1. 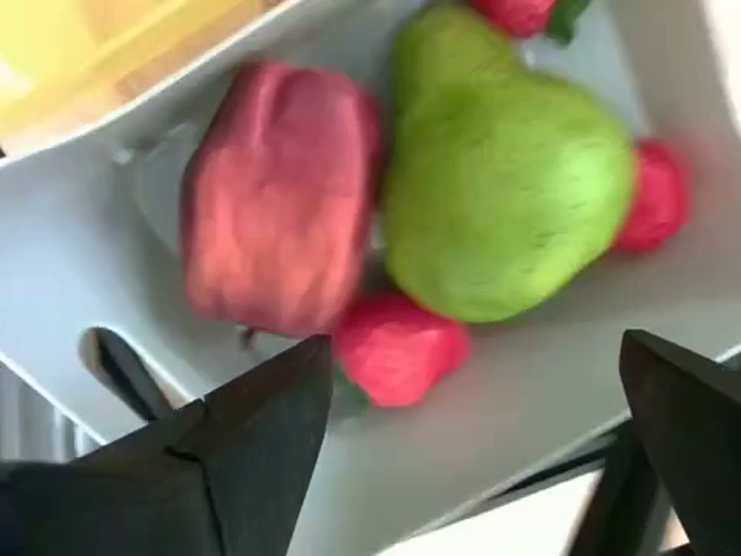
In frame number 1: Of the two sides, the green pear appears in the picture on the right.
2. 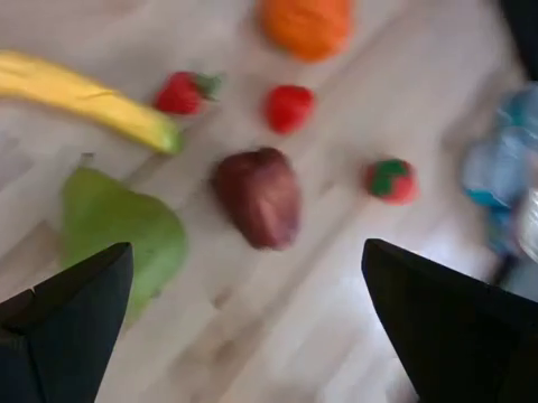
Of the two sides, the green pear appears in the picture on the left.
